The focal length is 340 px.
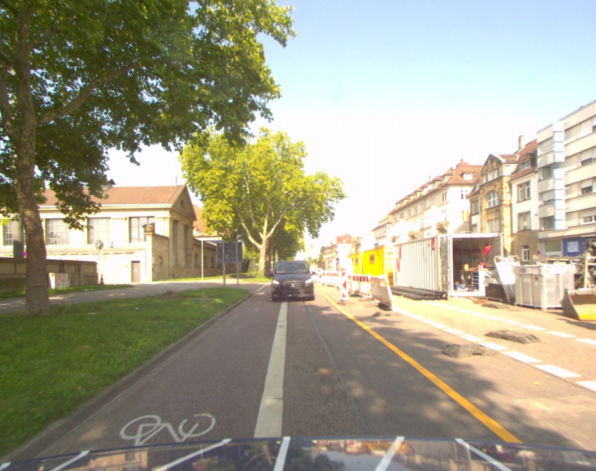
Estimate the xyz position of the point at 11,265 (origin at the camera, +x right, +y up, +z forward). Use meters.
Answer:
(-13.04, -1.39, 14.80)

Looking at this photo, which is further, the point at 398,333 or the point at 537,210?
the point at 537,210

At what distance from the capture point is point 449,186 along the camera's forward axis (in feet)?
198

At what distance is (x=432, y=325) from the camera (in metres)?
8.73

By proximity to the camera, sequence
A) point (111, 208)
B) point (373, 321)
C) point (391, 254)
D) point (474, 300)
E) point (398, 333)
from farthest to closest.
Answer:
point (111, 208) → point (391, 254) → point (474, 300) → point (373, 321) → point (398, 333)

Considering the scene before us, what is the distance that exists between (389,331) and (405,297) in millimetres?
6855

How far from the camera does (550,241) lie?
1468 inches

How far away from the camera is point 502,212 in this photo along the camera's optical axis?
43592 millimetres

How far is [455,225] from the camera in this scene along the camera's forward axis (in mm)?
58856

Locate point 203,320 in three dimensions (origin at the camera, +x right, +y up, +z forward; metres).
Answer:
(-2.70, -2.42, 9.26)

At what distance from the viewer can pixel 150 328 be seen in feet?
25.7

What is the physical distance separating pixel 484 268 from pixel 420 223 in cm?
6084

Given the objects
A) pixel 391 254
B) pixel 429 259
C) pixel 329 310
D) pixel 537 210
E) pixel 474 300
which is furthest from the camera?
pixel 537 210

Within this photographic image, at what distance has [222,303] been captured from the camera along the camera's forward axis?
13407mm

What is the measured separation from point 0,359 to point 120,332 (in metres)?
2.55

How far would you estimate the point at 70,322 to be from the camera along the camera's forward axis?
8.51 meters

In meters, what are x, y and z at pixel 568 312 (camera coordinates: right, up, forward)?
(6.81, -1.98, 8.54)

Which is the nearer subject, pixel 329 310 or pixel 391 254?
pixel 329 310

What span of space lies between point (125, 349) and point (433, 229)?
213 ft

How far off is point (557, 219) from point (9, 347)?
42269 mm

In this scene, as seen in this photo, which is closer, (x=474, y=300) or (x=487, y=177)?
(x=474, y=300)

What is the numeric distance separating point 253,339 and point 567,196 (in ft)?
130

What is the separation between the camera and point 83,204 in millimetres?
11744
